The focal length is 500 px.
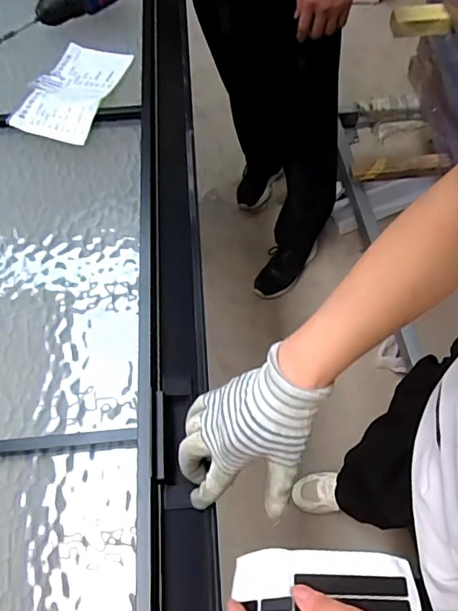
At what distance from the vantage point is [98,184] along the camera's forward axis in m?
0.67

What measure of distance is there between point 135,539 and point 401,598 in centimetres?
22.5

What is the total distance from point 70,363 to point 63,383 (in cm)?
2.3

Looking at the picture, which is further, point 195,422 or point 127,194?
point 127,194

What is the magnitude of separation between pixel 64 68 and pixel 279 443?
0.66m

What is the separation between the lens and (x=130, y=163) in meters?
0.68

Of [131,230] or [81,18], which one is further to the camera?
[81,18]

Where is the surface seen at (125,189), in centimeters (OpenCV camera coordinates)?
(-12.9, -14.0, 66.5)

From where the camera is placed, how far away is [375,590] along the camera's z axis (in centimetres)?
33.0

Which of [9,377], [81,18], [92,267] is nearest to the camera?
[9,377]

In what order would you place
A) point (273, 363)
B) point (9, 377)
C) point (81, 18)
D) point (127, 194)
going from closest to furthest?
point (273, 363) → point (9, 377) → point (127, 194) → point (81, 18)

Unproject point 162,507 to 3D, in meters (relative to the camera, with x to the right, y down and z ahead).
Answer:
(-0.060, 0.189, 0.441)

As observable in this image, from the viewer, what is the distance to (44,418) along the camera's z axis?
49.1cm

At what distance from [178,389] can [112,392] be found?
65mm

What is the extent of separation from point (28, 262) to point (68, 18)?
464mm

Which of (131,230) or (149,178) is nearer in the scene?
(131,230)

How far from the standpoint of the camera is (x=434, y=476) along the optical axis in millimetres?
382

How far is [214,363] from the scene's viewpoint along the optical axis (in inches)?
57.48

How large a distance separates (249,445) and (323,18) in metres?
0.85

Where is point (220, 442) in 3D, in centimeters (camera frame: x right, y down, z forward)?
(-0.6, 11.8, 40.6)

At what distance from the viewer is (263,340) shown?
1.46m

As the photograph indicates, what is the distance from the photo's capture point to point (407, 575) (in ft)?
1.12

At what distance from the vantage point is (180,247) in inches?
26.84
